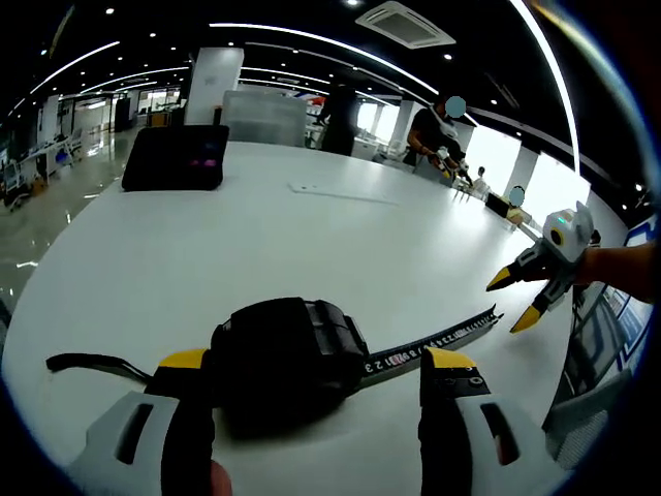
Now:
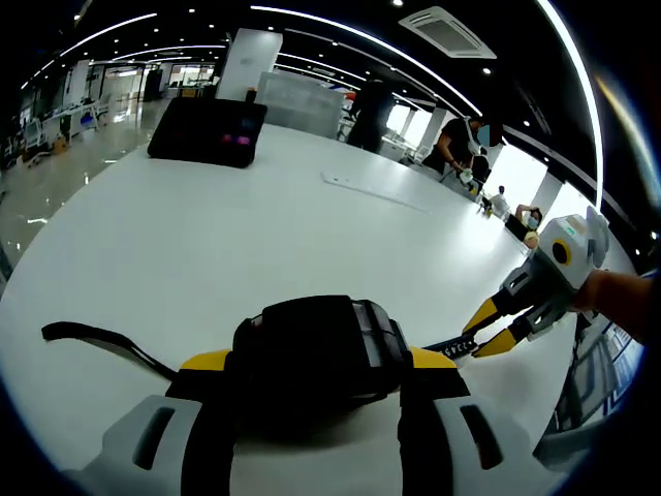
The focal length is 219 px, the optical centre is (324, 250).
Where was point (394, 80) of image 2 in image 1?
[357, 79]
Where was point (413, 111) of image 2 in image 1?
[381, 107]
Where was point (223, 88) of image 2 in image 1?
[191, 109]
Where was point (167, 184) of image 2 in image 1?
[143, 215]
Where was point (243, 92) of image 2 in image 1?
[210, 111]
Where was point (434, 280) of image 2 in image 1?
[410, 270]
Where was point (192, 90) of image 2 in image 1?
[161, 115]
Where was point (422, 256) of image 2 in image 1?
[397, 249]
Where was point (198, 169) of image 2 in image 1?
[171, 197]
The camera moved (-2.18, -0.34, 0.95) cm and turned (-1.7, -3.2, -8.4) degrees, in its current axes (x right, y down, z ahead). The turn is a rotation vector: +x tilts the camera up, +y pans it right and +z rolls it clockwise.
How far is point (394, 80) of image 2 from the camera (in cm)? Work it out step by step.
Same point in image 1: (357, 79)
Lens distortion: too large to triangulate
Depth by eye ≈ 422.3 cm
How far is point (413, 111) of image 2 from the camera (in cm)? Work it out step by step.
Same point in image 1: (381, 107)
Lens distortion: too large to triangulate
Depth by eye ≈ 506.9 cm
